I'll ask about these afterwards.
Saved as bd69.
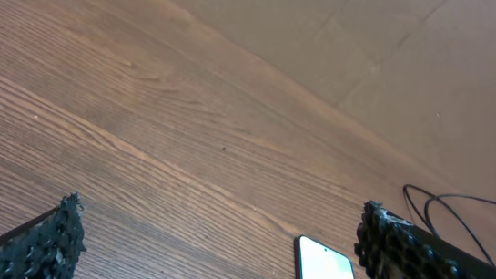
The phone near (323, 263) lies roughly 27.3cm from the fingertips.
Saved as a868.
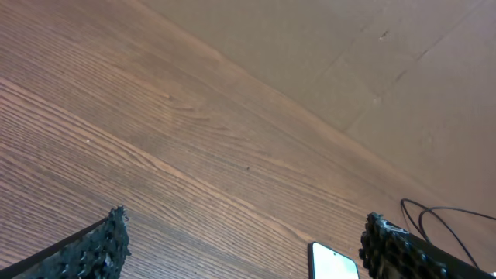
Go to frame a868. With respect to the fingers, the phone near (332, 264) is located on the right.
